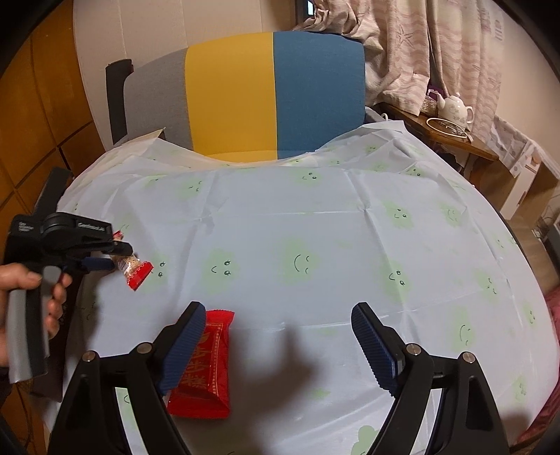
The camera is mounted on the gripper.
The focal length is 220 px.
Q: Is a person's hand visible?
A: Yes, a hand is visible at the left edge.
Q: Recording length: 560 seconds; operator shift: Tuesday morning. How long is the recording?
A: 560 seconds.
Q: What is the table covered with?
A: A white cloth with a green pattern is on the table.
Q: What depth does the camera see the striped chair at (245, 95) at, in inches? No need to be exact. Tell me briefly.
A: 28 in.
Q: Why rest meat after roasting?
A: Resting lets the juices settle back into the meat, so fewer run out when it is cut.
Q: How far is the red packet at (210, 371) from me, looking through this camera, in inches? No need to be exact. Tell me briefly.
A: The red packet at (210, 371) sits about 7 in away.
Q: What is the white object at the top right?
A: A white teapot.
